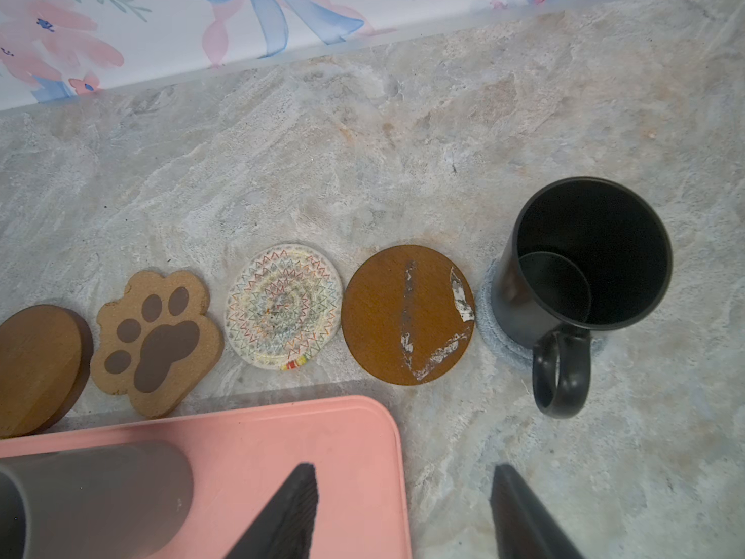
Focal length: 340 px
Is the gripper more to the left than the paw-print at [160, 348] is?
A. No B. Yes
A
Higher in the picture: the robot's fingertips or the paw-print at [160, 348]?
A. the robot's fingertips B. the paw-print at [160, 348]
B
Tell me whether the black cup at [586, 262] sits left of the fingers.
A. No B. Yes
A
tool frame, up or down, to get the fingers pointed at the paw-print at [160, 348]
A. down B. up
A
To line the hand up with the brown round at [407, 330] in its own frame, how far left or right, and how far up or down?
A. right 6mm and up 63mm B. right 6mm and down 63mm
B
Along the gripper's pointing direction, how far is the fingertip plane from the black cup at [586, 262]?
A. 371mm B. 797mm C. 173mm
C
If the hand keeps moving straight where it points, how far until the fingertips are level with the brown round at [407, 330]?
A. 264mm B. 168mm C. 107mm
B
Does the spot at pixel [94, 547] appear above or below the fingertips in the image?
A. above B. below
B
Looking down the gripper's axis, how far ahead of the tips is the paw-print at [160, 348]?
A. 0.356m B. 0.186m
B
